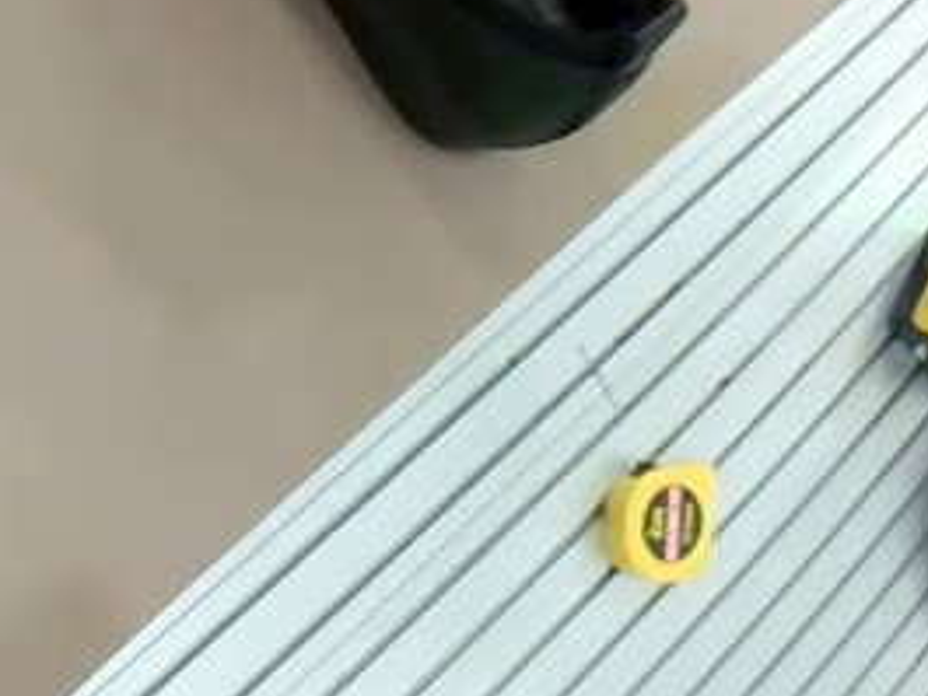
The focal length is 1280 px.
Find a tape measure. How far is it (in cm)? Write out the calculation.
Location: (663, 505)
Edges: (660, 466), (660, 582)
Apparent span = 582 - 466 = 116 px
Real span ~ 5.7 cm
Distance from the camera = focal length * real span / apparent span = 1280 * 5.7 / 116 = 62.9 cm
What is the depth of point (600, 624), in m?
0.634
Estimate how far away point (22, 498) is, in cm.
37.3
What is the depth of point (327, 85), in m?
0.397
